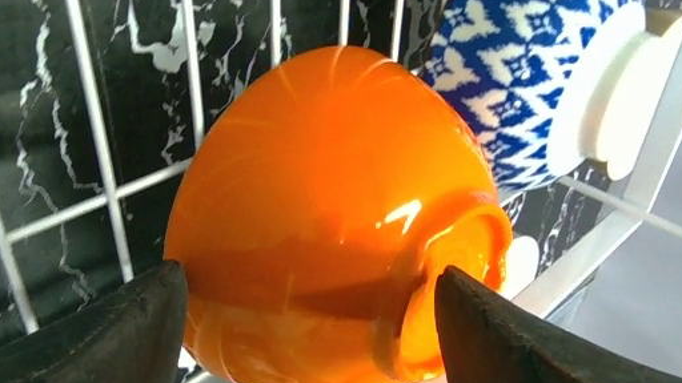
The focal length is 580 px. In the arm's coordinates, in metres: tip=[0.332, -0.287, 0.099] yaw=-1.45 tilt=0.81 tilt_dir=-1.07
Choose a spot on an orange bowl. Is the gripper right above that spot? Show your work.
Orange bowl: pixel (337, 196)
Where the gripper would land: (308, 270)
Offset right in the picture: about 0.002 m
Offset up in the picture: about 0.026 m
Picture right, in the arm's axes = (cos(yaw), sin(yaw)) = (cos(-1.45), sin(-1.45)) = (0.121, -0.993)
Picture up, in the arm's axes = (-sin(yaw), cos(yaw)) = (0.993, 0.121)
Move = offset right * picture right + offset up * picture up = 0.002 * (0.121, -0.993) + 0.026 * (0.993, 0.121) = (0.026, 0.001) m
Target = tip + move = (0.332, -0.287) + (0.026, 0.001) = (0.358, -0.286) m
Length of the move = sqrt(0.026^2 + 0.001^2) = 0.026 m
Lined up (within 0.02 m)? 0.026 >= 0.02, so no
